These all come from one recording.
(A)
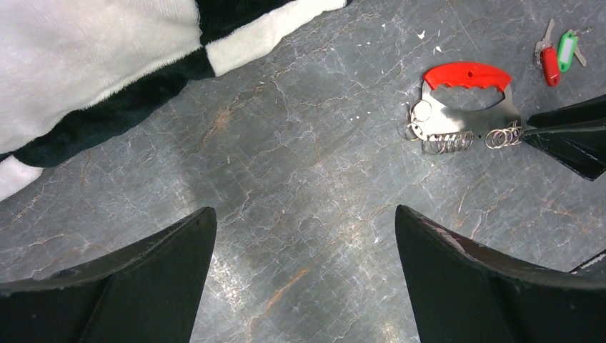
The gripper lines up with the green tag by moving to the right.
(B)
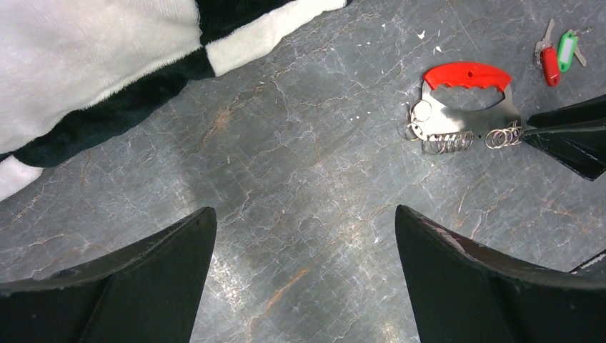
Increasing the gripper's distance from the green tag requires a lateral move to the left.
